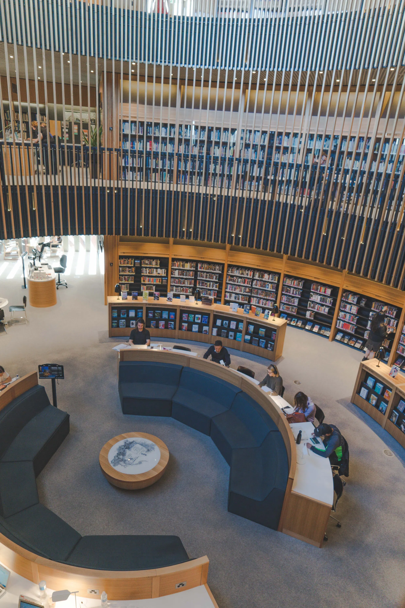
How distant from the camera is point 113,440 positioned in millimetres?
5812

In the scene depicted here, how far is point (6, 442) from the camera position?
5.42 metres

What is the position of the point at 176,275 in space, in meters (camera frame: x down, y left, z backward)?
(-0.82, 0.73, -11.23)

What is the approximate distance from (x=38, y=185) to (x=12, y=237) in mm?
1285

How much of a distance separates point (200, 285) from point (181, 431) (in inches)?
214

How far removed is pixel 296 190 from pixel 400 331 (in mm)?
3898

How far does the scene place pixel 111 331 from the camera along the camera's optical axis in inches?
380

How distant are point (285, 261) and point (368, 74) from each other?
4.51m

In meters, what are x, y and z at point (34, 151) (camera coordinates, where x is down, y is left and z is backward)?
(-3.27, 3.62, -8.42)

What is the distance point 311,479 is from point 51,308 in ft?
29.2

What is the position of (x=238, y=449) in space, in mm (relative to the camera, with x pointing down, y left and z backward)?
(2118, -528, -5711)

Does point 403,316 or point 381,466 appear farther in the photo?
point 403,316

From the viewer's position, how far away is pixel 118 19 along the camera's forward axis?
27.1 feet

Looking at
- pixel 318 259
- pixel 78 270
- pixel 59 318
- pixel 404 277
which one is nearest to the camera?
pixel 404 277

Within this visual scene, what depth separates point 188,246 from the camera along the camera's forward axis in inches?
431

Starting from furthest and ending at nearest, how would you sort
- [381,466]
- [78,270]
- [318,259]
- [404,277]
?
[78,270] → [318,259] → [404,277] → [381,466]

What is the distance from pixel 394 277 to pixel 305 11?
224 inches

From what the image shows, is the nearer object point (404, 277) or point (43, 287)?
point (404, 277)

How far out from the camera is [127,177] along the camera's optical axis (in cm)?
947

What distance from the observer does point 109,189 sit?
932 cm

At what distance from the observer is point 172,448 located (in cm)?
625

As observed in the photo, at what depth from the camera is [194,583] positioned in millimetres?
3432

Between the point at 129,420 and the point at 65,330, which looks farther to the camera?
the point at 65,330
